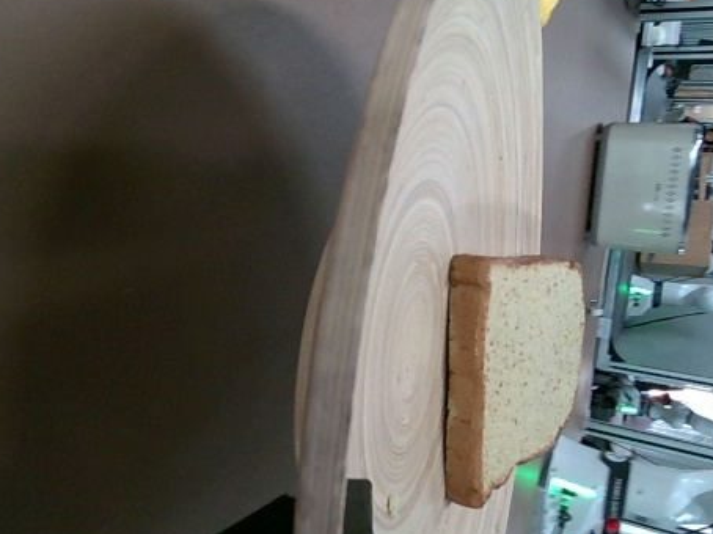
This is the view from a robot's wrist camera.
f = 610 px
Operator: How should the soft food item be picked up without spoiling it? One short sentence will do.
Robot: Grip it gently by the crust so that it doesn't get squashed or torn.
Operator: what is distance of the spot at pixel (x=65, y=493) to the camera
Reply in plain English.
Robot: In this image, the depth of the spot at pixel (x=65, y=493) is roughly 18.7cm.
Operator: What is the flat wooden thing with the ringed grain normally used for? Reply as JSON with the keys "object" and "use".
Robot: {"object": "wooden board", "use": "cutting or serving food"}
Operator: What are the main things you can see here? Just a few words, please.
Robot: Bread slice, wooden board, pale boxy appliance, robotic equipment
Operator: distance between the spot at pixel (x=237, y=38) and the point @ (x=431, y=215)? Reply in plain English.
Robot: The 3D distance between the spot at pixel (x=237, y=38) and the point @ (x=431, y=215) comes to 10.2cm.
